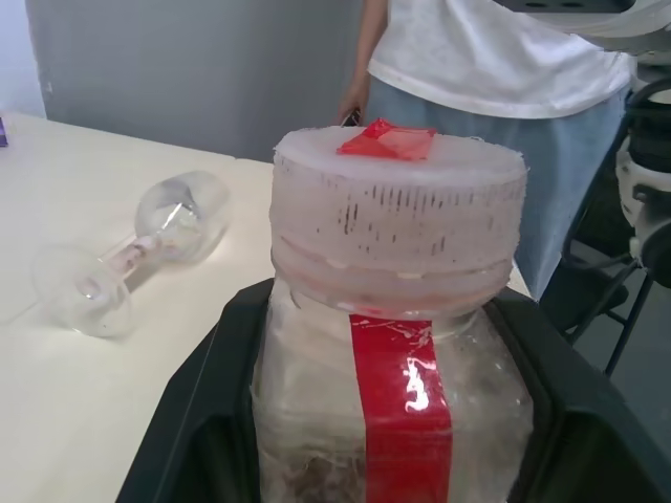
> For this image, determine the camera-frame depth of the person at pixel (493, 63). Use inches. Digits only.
22.6
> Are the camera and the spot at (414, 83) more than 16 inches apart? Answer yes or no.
yes
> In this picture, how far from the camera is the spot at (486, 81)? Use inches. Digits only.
23.0
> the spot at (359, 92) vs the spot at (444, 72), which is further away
spot at (359, 92)
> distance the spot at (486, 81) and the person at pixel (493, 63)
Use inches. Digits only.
0.9
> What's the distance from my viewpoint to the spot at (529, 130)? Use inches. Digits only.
24.4
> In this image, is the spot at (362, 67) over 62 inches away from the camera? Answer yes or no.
no
